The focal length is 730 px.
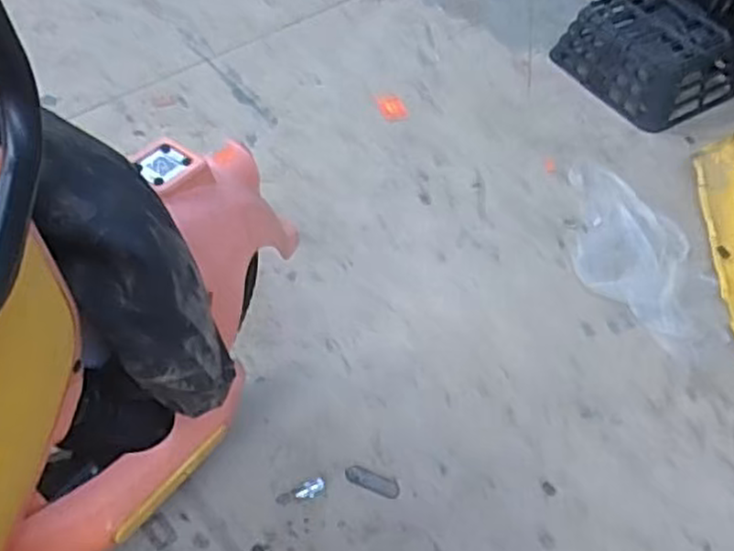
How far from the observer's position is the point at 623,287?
1.123 m

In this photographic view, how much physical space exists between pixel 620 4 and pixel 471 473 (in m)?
1.047

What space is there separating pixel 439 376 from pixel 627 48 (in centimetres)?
80.1

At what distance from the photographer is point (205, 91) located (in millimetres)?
1443

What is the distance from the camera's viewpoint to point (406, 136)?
1366 mm

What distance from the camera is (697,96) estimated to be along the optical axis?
1.399 meters

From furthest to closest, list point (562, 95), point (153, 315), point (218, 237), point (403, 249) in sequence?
point (562, 95)
point (403, 249)
point (218, 237)
point (153, 315)

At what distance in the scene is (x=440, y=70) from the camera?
150.0cm

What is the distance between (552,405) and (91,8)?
4.229 feet

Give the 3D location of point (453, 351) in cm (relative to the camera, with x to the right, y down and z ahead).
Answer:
(12.3, 10.9, 104.1)

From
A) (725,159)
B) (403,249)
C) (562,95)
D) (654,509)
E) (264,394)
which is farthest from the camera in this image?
(562,95)

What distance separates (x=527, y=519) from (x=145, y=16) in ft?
4.299

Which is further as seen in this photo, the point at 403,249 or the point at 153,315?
the point at 403,249

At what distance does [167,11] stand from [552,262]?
103.0 cm

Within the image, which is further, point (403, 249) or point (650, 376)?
point (403, 249)

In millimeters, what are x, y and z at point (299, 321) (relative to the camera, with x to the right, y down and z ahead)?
(-99, 68, 1076)

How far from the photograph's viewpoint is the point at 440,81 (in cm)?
147.2

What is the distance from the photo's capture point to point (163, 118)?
138.2cm

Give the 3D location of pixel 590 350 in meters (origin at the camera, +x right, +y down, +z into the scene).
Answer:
(0.324, 0.108, 1.059)

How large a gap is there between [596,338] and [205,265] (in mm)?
648

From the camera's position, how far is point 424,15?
163.3cm

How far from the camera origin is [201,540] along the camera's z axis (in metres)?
0.863

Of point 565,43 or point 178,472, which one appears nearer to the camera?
point 178,472
